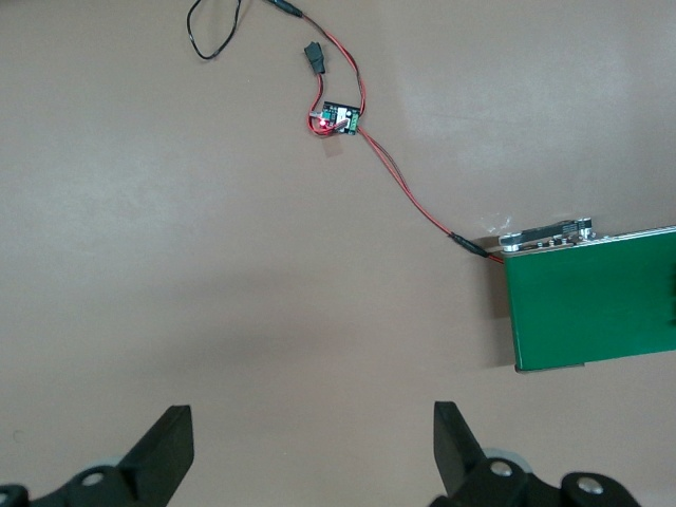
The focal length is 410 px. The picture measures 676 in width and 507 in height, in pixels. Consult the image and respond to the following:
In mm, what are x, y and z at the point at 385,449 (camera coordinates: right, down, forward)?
(67, 292, 622)

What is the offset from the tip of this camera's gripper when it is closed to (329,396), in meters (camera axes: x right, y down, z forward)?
(-0.008, 0.146, 0.450)

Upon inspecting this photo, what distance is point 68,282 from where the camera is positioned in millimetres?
613

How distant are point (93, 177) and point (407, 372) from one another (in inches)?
21.03

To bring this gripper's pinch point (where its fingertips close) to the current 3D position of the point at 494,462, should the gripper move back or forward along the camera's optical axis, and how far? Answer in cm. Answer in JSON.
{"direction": "back", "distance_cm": 5.6}

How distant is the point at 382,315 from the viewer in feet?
1.929

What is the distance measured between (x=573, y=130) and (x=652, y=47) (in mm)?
131

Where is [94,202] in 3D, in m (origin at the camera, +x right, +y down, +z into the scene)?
(-0.358, -0.081, 0.590)

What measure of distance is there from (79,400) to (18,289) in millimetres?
196

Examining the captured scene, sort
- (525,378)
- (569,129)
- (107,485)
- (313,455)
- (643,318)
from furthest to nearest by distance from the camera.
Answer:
(313,455) > (525,378) > (569,129) > (643,318) > (107,485)

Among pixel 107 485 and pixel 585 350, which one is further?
pixel 585 350

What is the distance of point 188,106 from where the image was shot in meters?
0.558

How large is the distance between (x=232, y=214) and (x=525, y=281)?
39.7 cm

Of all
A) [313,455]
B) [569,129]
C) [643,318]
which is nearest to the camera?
[643,318]

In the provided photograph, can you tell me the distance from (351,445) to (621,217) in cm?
50.3

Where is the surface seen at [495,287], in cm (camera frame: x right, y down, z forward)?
(21.6, 4.1, 57.0)

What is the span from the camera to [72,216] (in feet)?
1.953

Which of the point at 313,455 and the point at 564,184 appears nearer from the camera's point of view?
the point at 564,184

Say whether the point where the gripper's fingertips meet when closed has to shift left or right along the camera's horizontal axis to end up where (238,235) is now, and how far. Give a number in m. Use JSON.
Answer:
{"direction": "left", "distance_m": 0.136}

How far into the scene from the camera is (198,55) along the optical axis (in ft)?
1.790

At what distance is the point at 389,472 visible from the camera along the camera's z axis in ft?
2.061

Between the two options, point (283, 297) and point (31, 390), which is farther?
point (31, 390)

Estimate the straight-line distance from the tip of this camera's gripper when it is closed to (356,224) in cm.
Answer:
42.0

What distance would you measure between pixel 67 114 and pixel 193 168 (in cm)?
19.5

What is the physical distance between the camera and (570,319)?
50.0 cm

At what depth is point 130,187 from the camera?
0.583 metres

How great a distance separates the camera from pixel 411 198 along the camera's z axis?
1.826ft
